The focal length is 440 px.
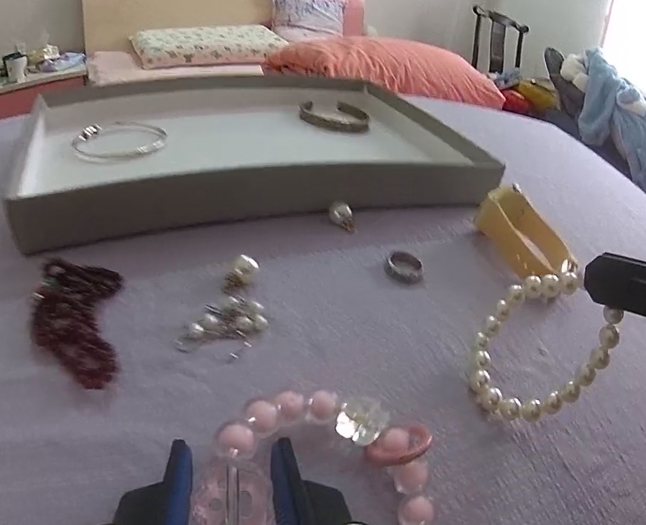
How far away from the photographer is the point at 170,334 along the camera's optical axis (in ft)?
0.564

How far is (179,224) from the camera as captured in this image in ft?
0.759

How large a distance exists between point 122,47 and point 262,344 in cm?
216.0

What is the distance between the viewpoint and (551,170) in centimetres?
47.7

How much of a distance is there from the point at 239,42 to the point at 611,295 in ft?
6.343

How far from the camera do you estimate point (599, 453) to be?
0.543 ft

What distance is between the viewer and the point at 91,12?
1635mm

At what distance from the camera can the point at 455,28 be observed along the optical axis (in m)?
2.716

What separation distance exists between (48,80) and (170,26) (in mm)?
663

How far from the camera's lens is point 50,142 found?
30.2cm

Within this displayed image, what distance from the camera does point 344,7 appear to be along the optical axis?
2180 mm

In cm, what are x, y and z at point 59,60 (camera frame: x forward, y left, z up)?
(158.7, 110.1, 98.2)

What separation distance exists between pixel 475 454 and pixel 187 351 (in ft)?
0.401

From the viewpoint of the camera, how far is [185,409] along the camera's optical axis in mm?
146

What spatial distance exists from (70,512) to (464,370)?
0.169m

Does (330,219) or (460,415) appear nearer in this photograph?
(460,415)

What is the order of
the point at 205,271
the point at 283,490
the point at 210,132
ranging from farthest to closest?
the point at 210,132
the point at 205,271
the point at 283,490

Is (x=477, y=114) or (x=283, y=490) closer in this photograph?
(x=283, y=490)

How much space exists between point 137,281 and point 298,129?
0.227 meters

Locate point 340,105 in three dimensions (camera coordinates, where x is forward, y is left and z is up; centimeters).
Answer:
(42.6, -2.3, 15.8)

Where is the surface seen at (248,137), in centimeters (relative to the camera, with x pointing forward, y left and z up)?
(34.4, 5.6, 10.2)

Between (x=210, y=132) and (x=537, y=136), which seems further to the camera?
(x=537, y=136)

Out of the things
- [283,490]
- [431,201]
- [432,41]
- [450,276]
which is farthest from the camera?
[432,41]
